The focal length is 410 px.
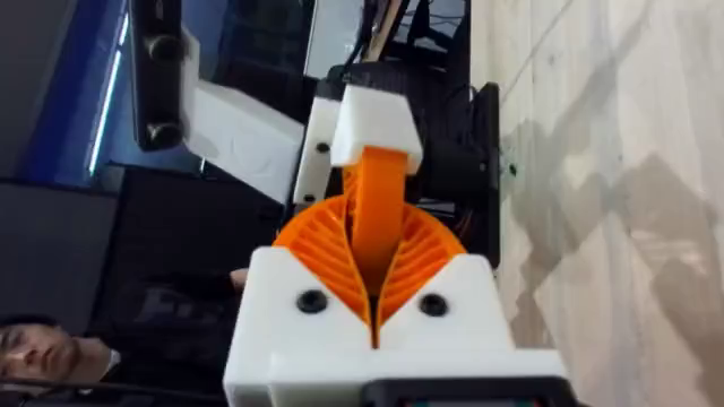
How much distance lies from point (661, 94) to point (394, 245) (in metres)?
0.191

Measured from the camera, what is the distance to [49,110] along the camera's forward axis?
6.493 feet

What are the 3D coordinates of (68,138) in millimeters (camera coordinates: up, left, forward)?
(299, 1505, 2086)

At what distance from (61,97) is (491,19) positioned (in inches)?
90.38

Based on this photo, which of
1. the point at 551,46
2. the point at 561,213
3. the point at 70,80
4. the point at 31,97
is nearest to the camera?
the point at 561,213

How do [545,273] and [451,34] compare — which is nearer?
[545,273]

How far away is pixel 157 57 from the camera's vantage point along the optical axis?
0.255 metres

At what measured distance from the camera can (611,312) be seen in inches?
9.89

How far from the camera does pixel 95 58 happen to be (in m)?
2.284

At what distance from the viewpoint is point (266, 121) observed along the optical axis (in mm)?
263

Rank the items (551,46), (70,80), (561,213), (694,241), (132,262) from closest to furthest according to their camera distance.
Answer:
(694,241) < (561,213) < (551,46) < (132,262) < (70,80)

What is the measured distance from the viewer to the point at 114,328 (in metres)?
1.033

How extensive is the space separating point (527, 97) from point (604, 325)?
8.48 inches

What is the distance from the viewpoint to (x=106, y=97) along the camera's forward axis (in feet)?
7.694

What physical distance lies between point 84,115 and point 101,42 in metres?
0.468

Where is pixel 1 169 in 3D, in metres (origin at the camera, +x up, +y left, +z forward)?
(0.122, 1.550, 1.756)

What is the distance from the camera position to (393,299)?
0.502 ft

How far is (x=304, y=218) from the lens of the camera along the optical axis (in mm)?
176

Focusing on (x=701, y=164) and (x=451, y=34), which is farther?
(x=451, y=34)

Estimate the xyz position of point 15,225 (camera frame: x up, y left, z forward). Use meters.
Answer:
(-0.110, 1.389, 1.634)

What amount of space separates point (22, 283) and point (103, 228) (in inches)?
13.00

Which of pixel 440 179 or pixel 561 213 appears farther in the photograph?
pixel 440 179

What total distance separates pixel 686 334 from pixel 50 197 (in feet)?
6.859
